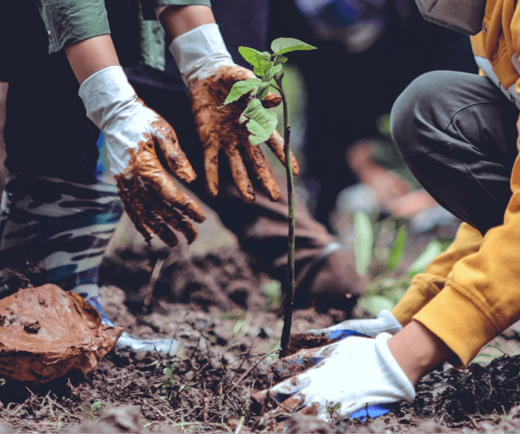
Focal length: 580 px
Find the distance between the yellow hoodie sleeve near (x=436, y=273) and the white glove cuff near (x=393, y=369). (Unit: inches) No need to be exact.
Approx. 10 in.
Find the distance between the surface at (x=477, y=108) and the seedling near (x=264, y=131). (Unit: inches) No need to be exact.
Approx. 14 in.
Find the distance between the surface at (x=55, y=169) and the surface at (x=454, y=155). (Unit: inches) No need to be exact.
Approx. 24 in.
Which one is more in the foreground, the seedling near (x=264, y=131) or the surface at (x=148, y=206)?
The seedling near (x=264, y=131).
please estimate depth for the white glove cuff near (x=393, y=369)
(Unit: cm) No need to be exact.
Approx. 65 cm.
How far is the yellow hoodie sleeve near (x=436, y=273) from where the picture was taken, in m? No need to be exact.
Approx. 0.87 m.
